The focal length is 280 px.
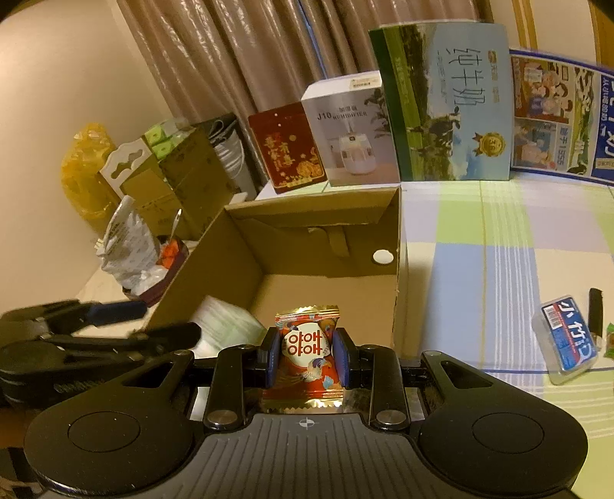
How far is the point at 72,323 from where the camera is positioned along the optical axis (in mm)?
161

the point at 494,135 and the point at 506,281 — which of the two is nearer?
the point at 506,281

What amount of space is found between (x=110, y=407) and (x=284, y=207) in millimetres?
283

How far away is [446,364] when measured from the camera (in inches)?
3.14

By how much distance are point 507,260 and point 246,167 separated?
1.493 m

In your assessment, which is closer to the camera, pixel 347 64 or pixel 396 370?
pixel 396 370

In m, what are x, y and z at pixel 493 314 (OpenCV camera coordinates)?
(0.212, 0.054, 0.271)

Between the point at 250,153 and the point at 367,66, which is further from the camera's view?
the point at 250,153

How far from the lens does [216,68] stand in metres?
1.204

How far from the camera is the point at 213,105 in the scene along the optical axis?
4.819 ft

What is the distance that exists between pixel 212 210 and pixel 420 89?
1067 mm

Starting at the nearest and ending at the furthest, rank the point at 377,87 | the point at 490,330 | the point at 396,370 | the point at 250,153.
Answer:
1. the point at 396,370
2. the point at 490,330
3. the point at 377,87
4. the point at 250,153

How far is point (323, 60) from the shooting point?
3.518 feet

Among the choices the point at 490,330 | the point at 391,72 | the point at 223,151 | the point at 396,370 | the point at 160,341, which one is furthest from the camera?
the point at 223,151

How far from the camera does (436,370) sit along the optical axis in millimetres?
75

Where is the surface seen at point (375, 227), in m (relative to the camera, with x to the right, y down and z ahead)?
(0.074, -0.041, 0.298)

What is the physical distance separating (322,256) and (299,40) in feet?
4.175

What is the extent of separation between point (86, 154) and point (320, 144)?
1254mm

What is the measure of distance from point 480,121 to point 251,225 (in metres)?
0.377

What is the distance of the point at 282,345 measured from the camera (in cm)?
13.5

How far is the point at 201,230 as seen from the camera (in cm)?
113.6

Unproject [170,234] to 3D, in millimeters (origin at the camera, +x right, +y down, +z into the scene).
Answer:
(-563, -133, 1104)

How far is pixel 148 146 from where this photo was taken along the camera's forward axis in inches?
48.21
